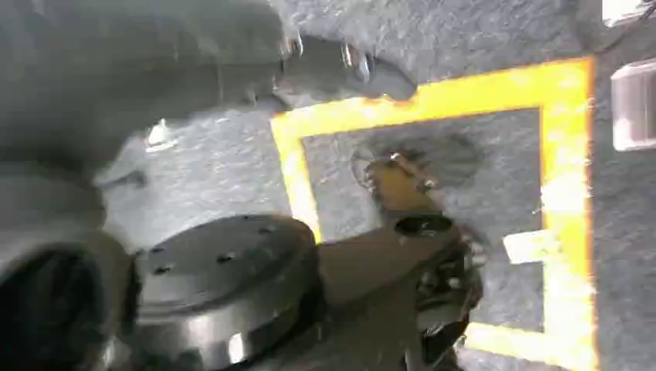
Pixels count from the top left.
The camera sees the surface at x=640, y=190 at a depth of 386 millimeters.
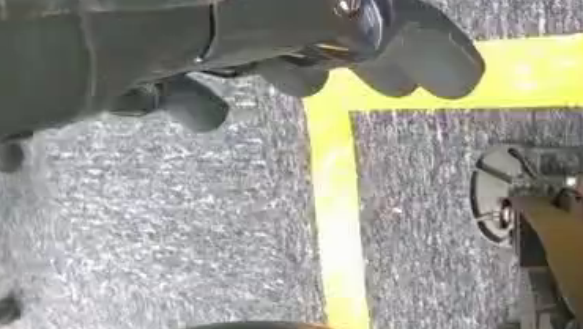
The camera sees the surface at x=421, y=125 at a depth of 512 millimeters.
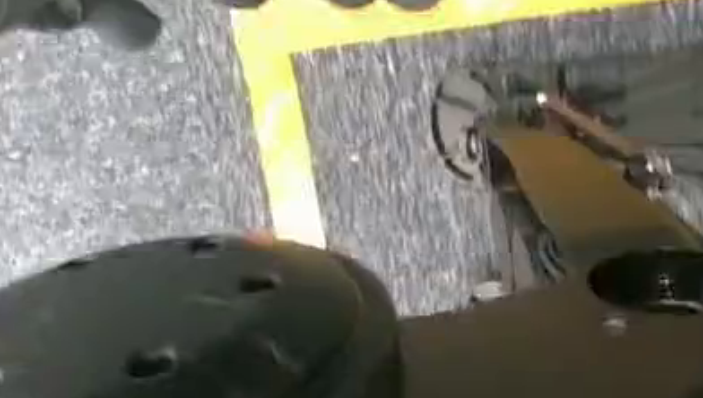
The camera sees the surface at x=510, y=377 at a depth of 180 millimeters.
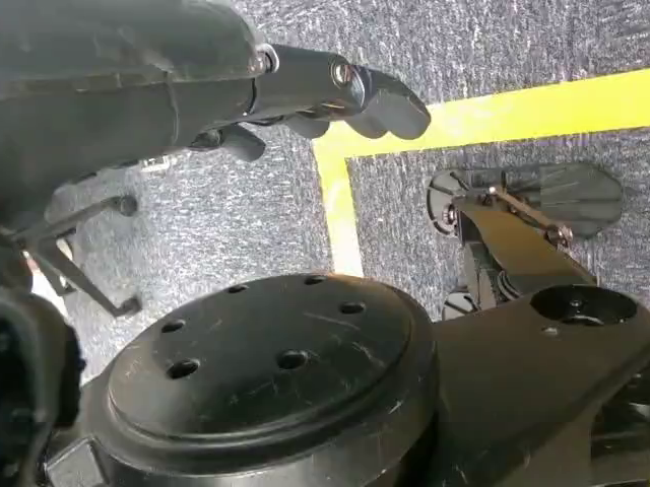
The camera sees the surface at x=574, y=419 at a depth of 144 millimeters.
